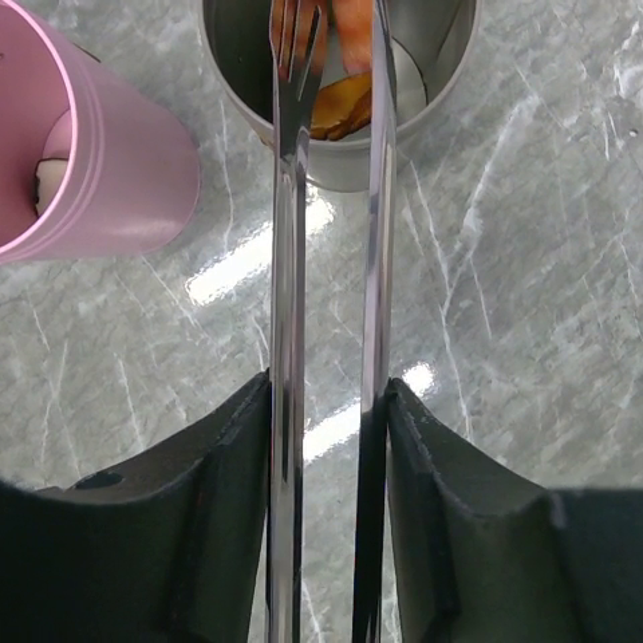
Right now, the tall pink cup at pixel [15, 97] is 27 centimeters from the gripper tips.
